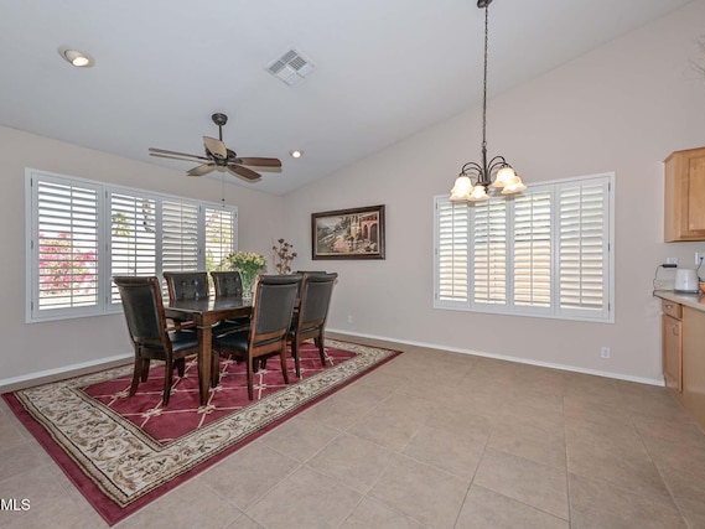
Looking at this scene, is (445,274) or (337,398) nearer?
(337,398)

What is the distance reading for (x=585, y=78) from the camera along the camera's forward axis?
3.61 m

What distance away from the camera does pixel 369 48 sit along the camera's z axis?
2.93 meters

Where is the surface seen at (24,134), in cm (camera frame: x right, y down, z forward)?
(-341, -135, 310)

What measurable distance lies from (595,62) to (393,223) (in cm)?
288

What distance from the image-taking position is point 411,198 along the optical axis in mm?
4743

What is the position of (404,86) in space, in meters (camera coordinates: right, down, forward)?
(0.57, -2.00, 3.57)

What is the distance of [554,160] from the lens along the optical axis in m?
3.77

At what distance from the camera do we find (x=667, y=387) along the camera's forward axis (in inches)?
125

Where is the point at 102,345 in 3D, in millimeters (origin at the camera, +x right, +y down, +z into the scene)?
(-3086, 990, 3727)

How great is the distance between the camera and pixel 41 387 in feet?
9.50

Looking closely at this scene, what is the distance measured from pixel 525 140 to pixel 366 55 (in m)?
2.24

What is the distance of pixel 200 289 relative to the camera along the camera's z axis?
3824 mm

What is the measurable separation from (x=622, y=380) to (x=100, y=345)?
5.87m

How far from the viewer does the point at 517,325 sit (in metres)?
3.99

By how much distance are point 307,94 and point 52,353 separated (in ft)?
13.1

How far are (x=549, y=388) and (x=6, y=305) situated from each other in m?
5.44

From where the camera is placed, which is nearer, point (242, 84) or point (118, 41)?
point (118, 41)

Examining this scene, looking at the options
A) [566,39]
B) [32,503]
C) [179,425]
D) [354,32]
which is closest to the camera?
[32,503]

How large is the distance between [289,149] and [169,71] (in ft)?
6.28

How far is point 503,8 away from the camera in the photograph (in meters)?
2.79

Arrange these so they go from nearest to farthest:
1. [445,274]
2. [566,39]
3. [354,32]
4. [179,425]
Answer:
[179,425]
[354,32]
[566,39]
[445,274]

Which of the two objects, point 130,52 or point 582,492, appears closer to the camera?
point 582,492
